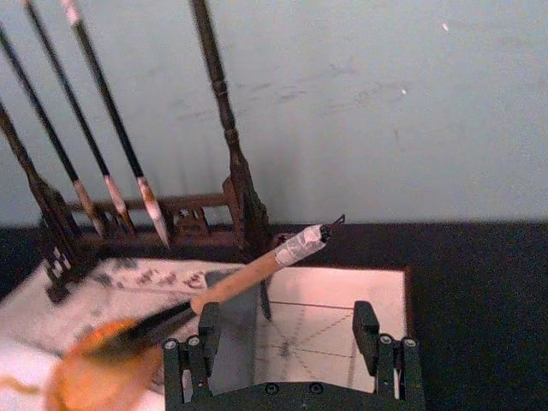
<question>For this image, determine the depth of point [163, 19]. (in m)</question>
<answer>approx. 0.371 metres</answer>
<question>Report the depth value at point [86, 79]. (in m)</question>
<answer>approx. 0.442 metres</answer>
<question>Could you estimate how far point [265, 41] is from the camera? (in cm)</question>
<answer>approx. 35.2 centimetres</answer>
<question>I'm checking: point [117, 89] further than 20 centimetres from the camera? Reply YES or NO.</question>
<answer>YES</answer>
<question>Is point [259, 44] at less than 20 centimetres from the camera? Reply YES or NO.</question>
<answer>NO</answer>
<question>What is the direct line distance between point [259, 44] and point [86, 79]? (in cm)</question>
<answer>approx. 24.8 centimetres</answer>
